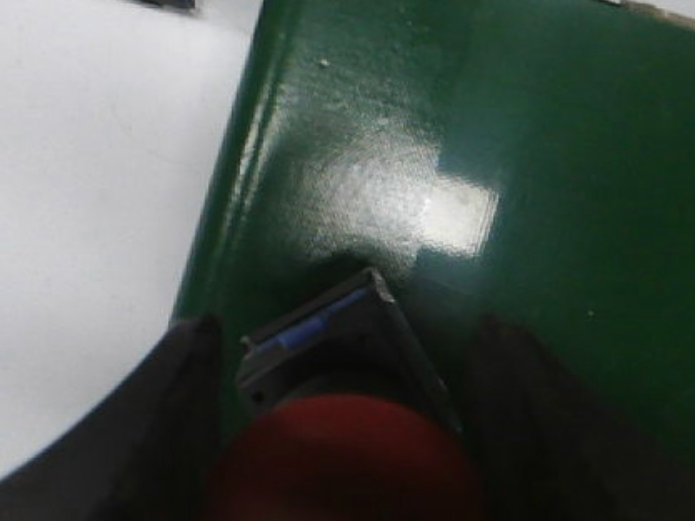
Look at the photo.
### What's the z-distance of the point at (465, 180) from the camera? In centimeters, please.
18.4 cm.

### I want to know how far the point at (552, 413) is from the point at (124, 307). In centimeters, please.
Approximately 17.8 cm.

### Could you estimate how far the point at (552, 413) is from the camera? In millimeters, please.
Somewhere near 98 mm.

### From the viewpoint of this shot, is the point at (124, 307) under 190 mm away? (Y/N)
N

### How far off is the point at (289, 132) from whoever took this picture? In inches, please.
About 7.1 in from the camera.

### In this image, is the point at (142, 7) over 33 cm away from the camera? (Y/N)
N

